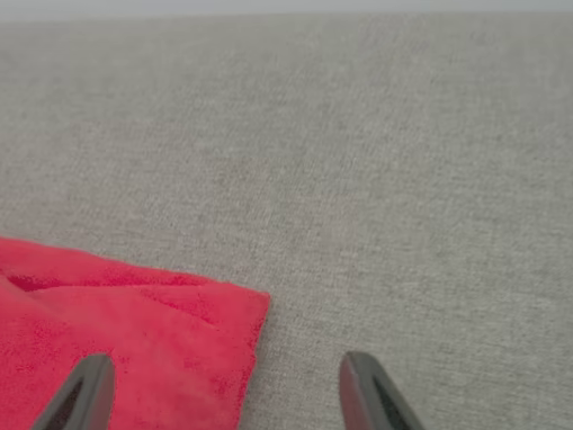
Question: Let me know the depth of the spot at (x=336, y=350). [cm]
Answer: 19.8

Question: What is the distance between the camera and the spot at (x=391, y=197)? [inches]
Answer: 9.6

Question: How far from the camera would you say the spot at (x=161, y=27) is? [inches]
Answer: 14.6

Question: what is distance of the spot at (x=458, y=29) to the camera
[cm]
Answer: 32.9

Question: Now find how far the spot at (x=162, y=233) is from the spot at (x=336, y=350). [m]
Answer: 0.093

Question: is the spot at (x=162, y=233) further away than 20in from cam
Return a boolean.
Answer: false

